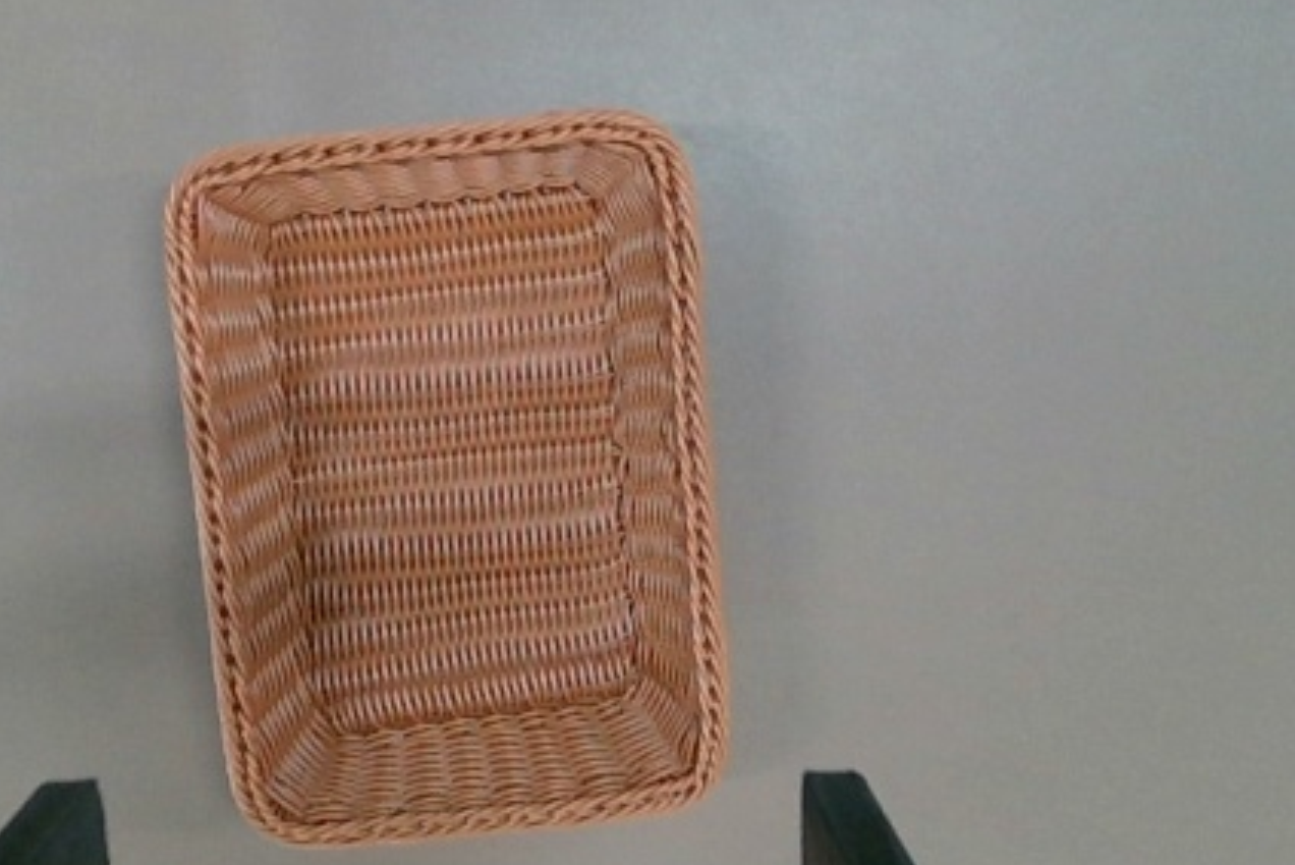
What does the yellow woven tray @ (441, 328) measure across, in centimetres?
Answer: I'd put it at 24.0 cm.
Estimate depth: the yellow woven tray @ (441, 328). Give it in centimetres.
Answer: 60.5 cm, roughly.
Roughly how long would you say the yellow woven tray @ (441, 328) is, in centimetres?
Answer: close to 34.1 cm
